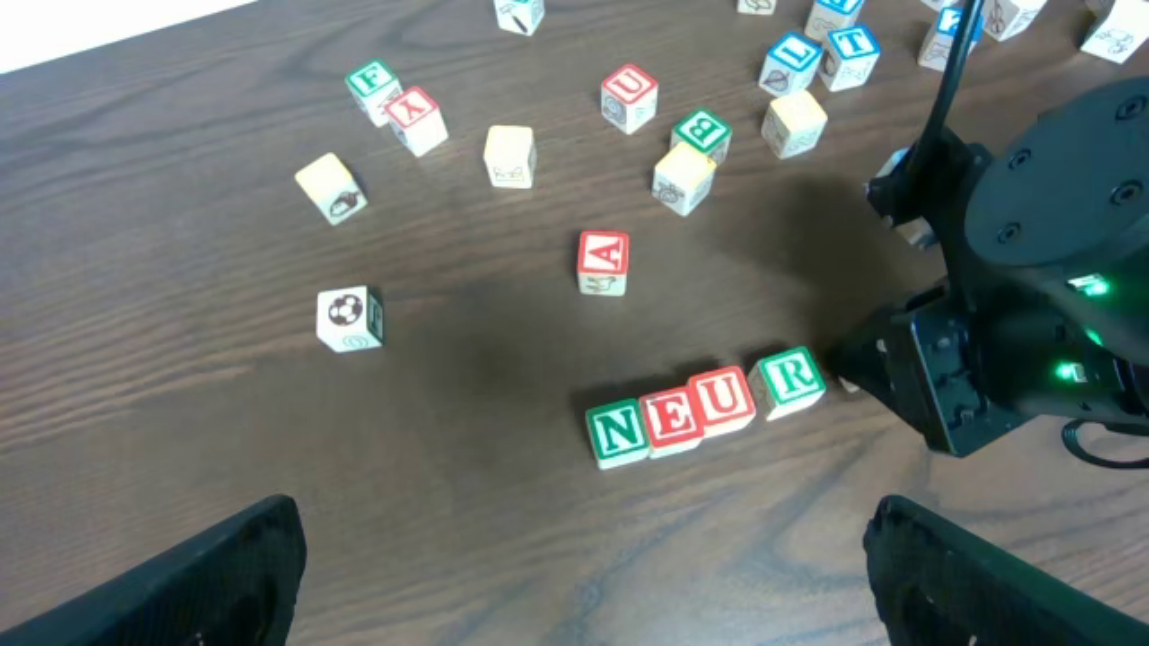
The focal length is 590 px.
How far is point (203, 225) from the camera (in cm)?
41.4
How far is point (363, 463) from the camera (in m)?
0.344
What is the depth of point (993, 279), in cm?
23.3
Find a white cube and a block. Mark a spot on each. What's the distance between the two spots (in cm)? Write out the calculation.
White cube: at (792, 56), depth ≈ 41.5 cm
Block: at (629, 87), depth ≈ 40.9 cm
Difference across the image ≈ 12.0 cm
Depth difference = 41.5 − 40.9 = 0.6 cm
Total distance = √(difference across the image² + depth difference²) = √(12.0² + 0.6²) = 12.0 cm
